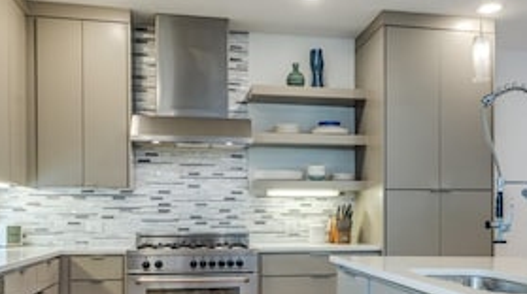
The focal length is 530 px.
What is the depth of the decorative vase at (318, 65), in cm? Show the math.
Endpoints: (316, 47), (318, 87)
Real span ≈ 31.7 cm
Span in the image = √((318 − 316)² + (87 − 47)²) = 40 px
Depth = focal length × real span / span in the image = 530 × 31.7 / 40 = 420.0 cm
